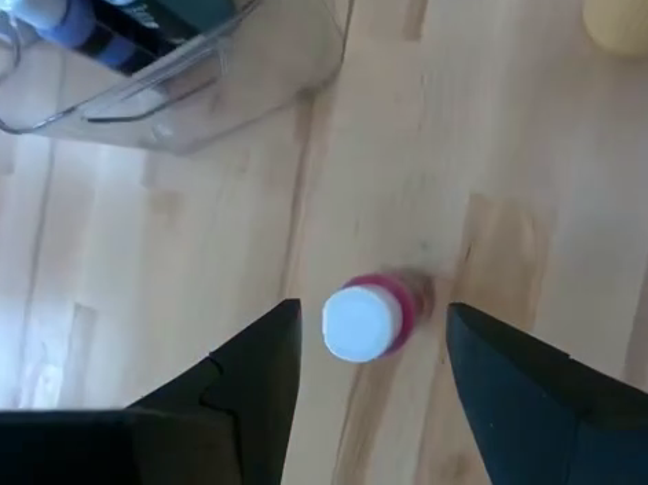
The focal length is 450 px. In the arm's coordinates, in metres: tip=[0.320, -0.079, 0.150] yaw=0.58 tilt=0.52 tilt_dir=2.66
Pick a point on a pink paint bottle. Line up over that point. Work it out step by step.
Pink paint bottle: pixel (369, 320)
Spot straight below the gripper: (402, 309)
Error right in the picture ≈ -0.011 m
Error up in the picture ≈ -0.004 m
Picture right, in the arm's axes = (cos(yaw), sin(yaw)) = (cos(0.58), sin(0.58)) = (0.836, 0.548)
Picture up, in the arm's axes = (-sin(yaw), cos(yaw)) = (-0.548, 0.836)
Move = error right × picture right + error up × picture up = -0.011 × (0.836, 0.548) + (-0.004) × (-0.548, 0.836) = (-0.007, -0.009) m
Target = tip + move = (0.320, -0.079) + (-0.007, -0.009) = (0.313, -0.088) m
Distance to move = √((-0.007)² + (-0.009)²) = 0.011 m
Lined up already (within 0.02 m)? 0.011 < 0.02, so yes
